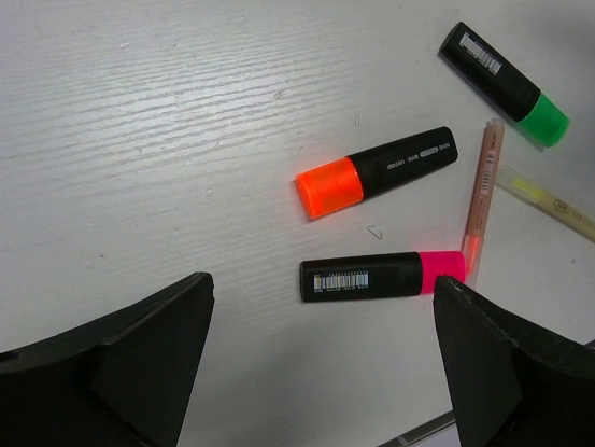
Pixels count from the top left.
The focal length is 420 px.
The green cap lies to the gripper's right.
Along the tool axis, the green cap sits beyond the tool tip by one hundred fifty-nine millimetres.
